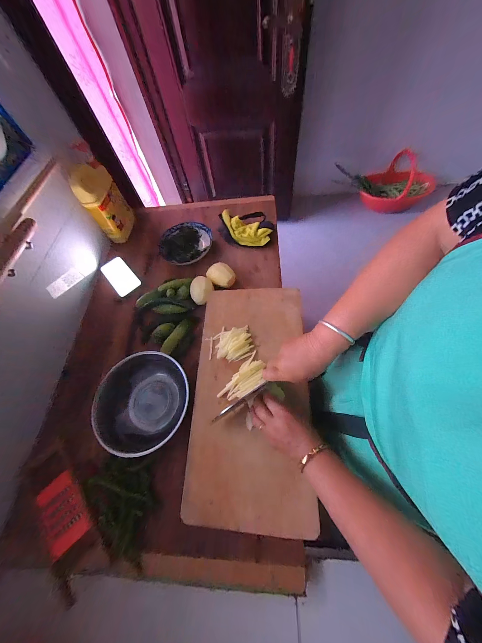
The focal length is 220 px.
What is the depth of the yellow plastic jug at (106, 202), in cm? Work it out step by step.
Opposite edges: (76, 164), (127, 240)
Real size ≈ 30.0 cm
Size in the image = √((127 − 76)² + (240 − 164)²) = 92 px
Distance from the camera = focal length × real size ÷ size in the image = 220 × 30.0 ÷ 92 = 71.7 cm
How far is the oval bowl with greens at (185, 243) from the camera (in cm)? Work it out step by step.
Opposite edges: (159, 243), (212, 243)
Real size ≈ 17.6 cm
Size in the image = 212 − 159 = 53 px
Distance from the camera = focal length × real size ÷ size in the image = 220 × 17.6 ÷ 53 = 73.1 cm
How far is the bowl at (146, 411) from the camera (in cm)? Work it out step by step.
Opposite edges: (140, 351), (140, 457)
Real size ≈ 23.2 cm
Size in the image = 457 − 351 = 106 px
Distance from the camera = focal length × real size ÷ size in the image = 220 × 23.2 ÷ 106 = 48.2 cm
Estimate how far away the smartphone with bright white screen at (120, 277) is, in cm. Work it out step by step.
Opposite edges: (109, 261), (132, 292)
Real size ≈ 12.3 cm
Size in the image = √((132 − 109)² + (292 − 261)²) = 39 px
Distance from the camera = focal length × real size ÷ size in the image = 220 × 12.3 ÷ 39 = 69.4 cm
